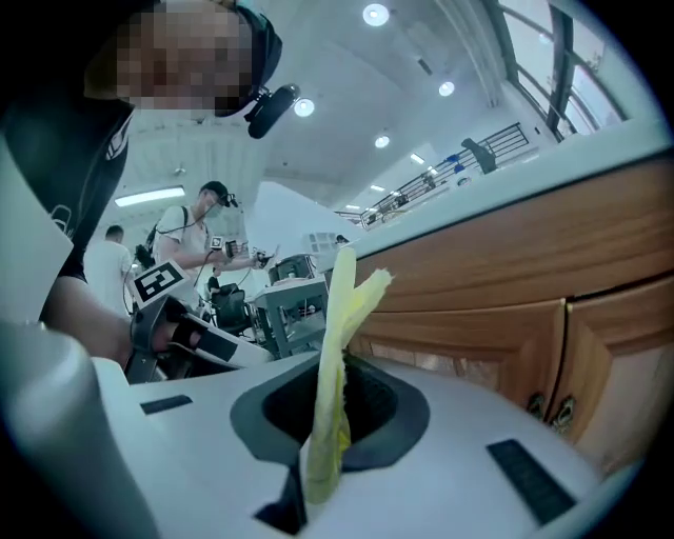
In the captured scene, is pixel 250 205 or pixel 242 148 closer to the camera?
pixel 242 148

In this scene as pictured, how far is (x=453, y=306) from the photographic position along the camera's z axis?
0.390ft

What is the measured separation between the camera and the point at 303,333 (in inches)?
38.53

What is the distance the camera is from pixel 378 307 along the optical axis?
0.631 feet

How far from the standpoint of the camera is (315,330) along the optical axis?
99.1 centimetres

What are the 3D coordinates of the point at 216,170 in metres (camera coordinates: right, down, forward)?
(-1.953, -1.645, 1.943)

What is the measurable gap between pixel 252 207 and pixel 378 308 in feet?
12.415

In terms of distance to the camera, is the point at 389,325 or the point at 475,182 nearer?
the point at 475,182

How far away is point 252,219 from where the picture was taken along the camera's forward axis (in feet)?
10.216

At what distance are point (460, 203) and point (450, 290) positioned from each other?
0.071 metres

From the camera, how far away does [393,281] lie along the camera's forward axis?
16.8 cm

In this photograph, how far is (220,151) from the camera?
164.3 centimetres

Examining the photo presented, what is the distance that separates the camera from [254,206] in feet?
10.350

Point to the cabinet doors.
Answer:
(495,337)

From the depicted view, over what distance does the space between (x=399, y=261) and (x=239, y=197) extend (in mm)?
3701

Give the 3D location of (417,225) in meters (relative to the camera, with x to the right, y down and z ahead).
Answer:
(0.073, -0.041, 0.132)

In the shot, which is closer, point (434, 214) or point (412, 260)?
point (434, 214)

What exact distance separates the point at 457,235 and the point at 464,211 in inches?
0.78
